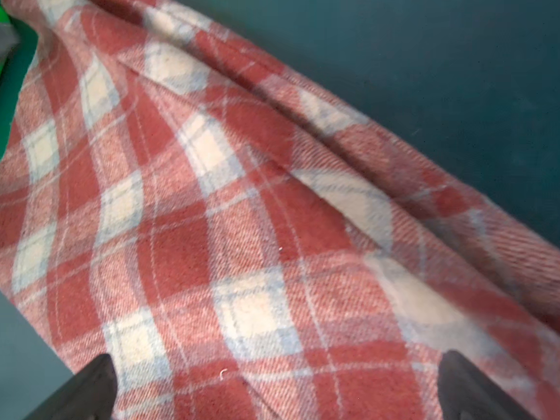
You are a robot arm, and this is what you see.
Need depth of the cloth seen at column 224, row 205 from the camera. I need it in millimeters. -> 183 mm
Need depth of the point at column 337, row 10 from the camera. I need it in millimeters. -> 183 mm
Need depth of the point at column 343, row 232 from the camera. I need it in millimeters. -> 150 mm
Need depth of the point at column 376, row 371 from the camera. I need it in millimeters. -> 145 mm
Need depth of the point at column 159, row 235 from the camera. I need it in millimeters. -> 202 mm
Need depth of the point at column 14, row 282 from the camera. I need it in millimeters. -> 265 mm
